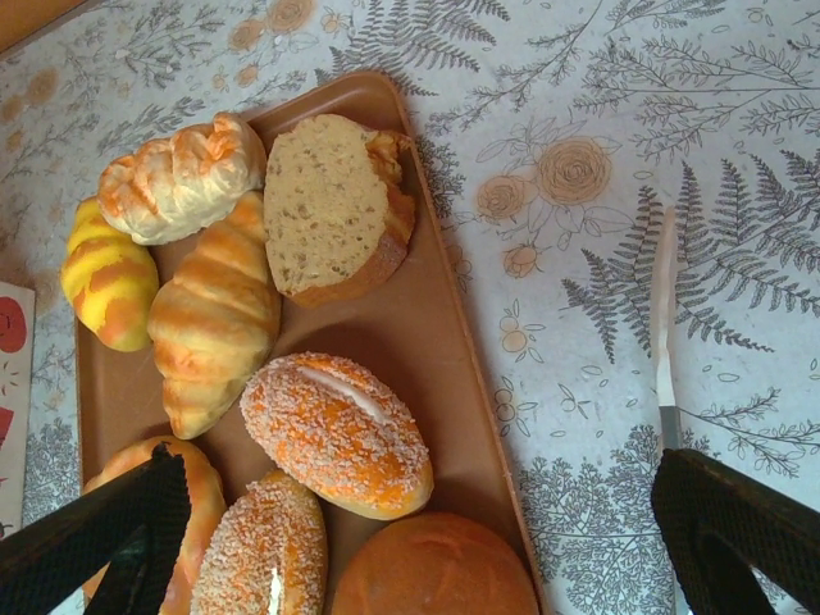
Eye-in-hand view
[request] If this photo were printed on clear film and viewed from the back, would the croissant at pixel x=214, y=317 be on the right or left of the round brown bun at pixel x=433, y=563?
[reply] right
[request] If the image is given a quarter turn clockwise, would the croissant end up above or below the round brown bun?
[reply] above
